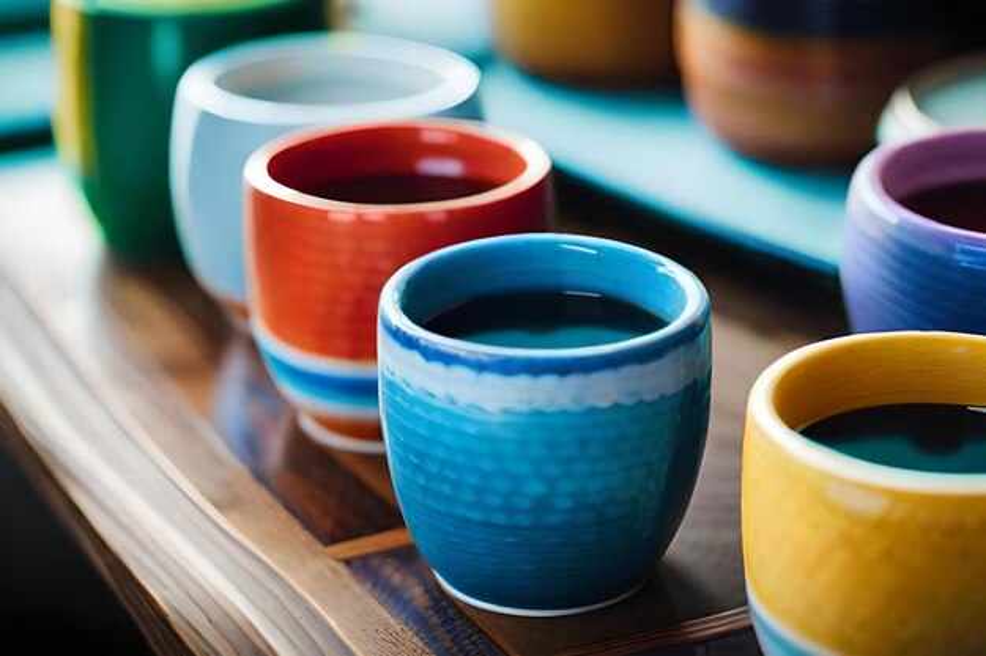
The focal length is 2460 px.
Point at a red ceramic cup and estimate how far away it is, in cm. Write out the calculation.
Position in the image: (364, 239)
Edge pixels: (270, 368), (465, 123)
Size in the image = √((465 - 270)² + (368 - 123)²) = 313 px
Physical size ≈ 8.3 cm
Distance from the camera = focal length × physical size / size in the image = 2460 × 8.3 / 313 = 65.2 cm
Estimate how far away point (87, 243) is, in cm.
82.9
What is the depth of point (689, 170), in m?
0.808
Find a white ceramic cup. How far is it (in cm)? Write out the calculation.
Position in the image: (282, 106)
Edge pixels: (175, 200), (433, 46)
Size in the image = √((433 - 175)² + (200 - 46)²) = 300 px
Physical size ≈ 9.0 cm
Distance from the camera = focal length × physical size / size in the image = 2460 × 9.0 / 300 = 73.8 cm
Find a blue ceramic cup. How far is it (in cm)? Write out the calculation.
Position in the image: (542, 423)
Edge pixels: (539, 615), (548, 235)
Size in the image = √((548 - 539)² + (615 - 235)²) = 380 px
Physical size ≈ 8.6 cm
Distance from the camera = focal length × physical size / size in the image = 2460 × 8.6 / 380 = 55.7 cm
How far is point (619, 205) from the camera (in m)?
0.821
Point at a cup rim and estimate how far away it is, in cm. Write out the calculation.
Position in the image: (550, 356)
Edge pixels: (380, 299), (707, 299)
Size in the image = 707 - 380 = 327 px
Physical size ≈ 7.4 cm
Distance from the camera = focal length × physical size / size in the image = 2460 × 7.4 / 327 = 55.7 cm
